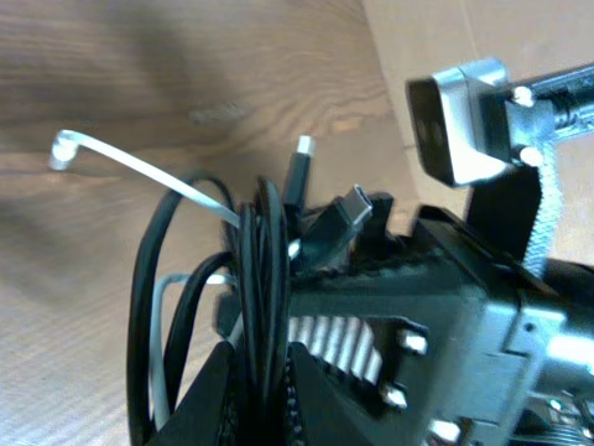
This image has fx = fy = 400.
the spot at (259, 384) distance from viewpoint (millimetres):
81
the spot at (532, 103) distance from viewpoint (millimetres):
136
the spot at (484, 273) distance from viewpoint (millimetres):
129
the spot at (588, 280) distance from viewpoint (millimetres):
160
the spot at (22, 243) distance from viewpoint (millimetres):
246
